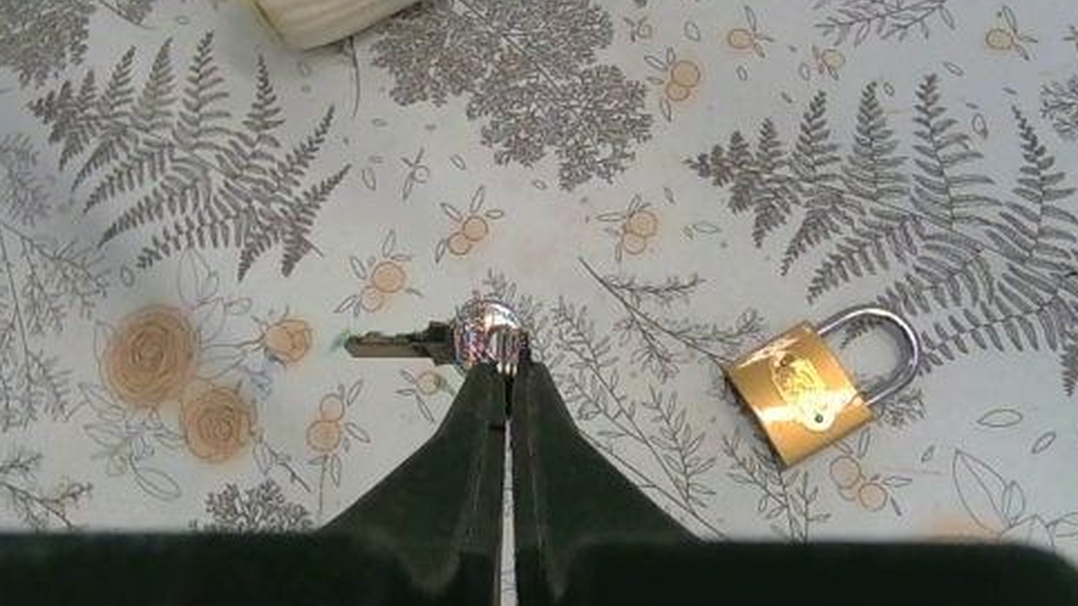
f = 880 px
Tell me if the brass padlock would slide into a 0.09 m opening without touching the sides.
Yes.
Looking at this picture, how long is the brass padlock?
Approximately 0.057 m.
